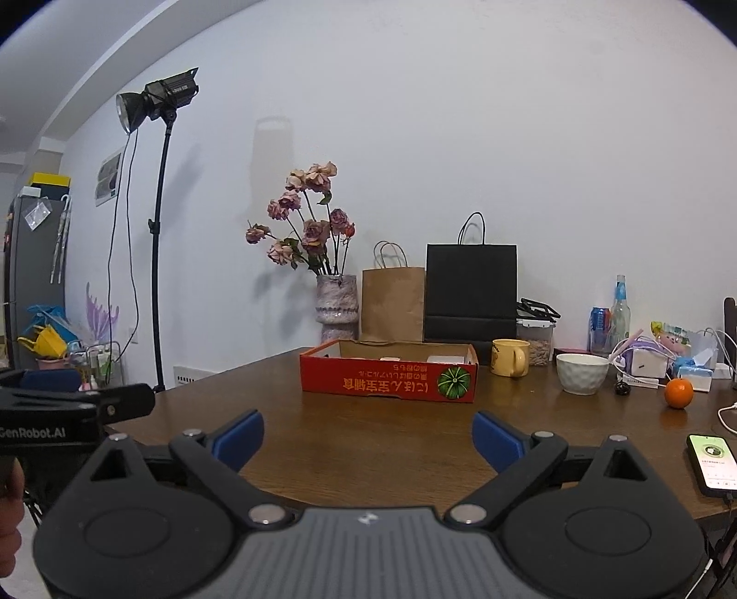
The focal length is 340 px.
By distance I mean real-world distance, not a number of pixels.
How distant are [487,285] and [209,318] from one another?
43.90 inches

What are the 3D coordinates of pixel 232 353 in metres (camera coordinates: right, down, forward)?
(-0.566, 0.088, 1.330)

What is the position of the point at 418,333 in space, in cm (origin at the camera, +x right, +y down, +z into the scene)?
(13.6, 0.6, 97.9)

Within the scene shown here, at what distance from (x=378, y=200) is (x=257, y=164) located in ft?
1.807

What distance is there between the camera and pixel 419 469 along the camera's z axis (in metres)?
0.357

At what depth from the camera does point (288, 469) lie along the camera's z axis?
353 mm

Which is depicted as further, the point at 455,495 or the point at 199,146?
the point at 199,146

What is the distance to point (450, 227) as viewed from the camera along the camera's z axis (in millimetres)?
996

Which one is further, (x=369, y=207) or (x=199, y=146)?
(x=199, y=146)

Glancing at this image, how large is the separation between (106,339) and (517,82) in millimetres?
2461

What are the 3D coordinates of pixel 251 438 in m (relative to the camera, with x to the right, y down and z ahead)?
(-0.043, 0.038, 0.113)

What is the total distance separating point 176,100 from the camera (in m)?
0.901

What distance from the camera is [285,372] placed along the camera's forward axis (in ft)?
2.615

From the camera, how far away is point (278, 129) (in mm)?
1152

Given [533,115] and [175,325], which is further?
[175,325]

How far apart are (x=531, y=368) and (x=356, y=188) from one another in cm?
78.6

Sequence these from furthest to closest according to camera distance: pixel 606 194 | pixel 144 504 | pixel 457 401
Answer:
pixel 606 194, pixel 457 401, pixel 144 504

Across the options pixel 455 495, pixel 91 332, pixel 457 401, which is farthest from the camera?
pixel 91 332

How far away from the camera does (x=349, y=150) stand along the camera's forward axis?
107.0 cm

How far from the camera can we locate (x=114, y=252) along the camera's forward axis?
5.269ft

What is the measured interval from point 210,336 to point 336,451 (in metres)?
1.169

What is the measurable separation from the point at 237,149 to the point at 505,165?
106.2 cm

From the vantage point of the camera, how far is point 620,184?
0.786 meters
